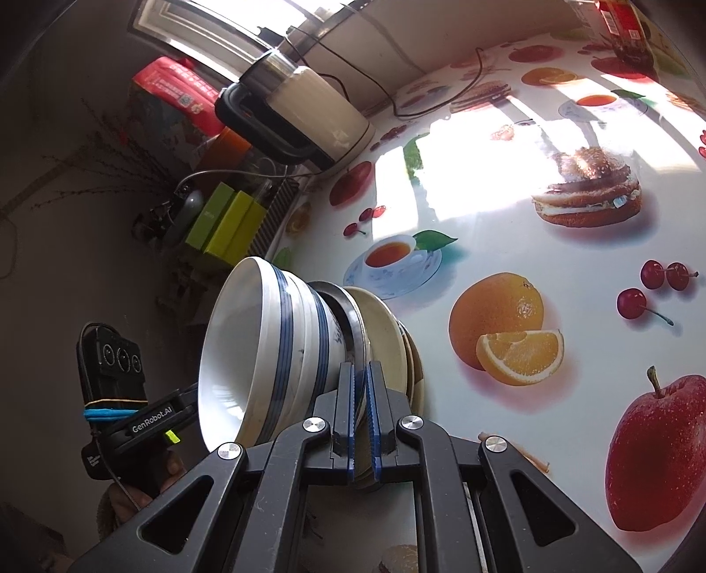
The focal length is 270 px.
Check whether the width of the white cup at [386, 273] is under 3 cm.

no

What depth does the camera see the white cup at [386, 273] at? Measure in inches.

9.5 in

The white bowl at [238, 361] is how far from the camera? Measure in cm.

17.2 cm

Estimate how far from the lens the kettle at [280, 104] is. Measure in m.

0.321 m

